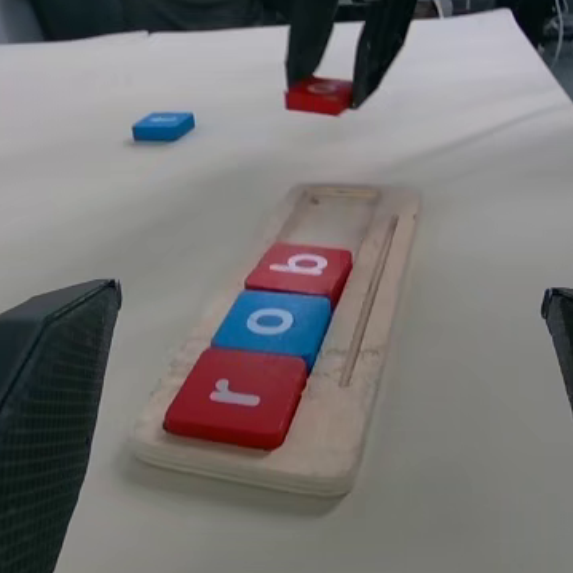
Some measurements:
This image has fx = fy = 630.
Question: For a 7 centimetres opening, is the block at pixel x=237, y=398 narrow enough? Answer yes or no.
Answer: yes

Question: Give the depth of the wooden tray relative to the camera. Use centimetres. Round it.
Answer: ~26 centimetres

Question: If I drew a straight line from the block at pixel x=237, y=398 to the wooden tray at pixel x=369, y=222, how long would it be (centimetres)? Round it.
Answer: ~12 centimetres

Question: Where along the depth axis is the block at pixel x=237, y=398, counting from the camera (centimetres)? Round it.
Answer: ~16 centimetres

